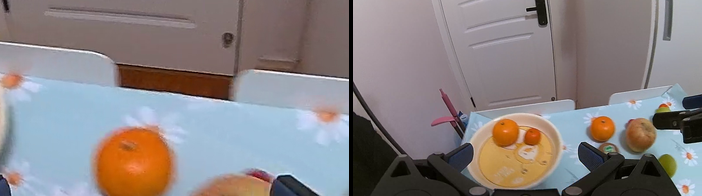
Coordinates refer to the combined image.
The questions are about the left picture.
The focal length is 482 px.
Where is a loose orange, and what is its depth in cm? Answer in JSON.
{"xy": [134, 165], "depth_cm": 32.4}
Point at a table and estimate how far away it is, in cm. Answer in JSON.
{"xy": [221, 118], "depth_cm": 40.2}
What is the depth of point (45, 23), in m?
1.59
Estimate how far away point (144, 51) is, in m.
1.57
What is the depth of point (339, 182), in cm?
34.2
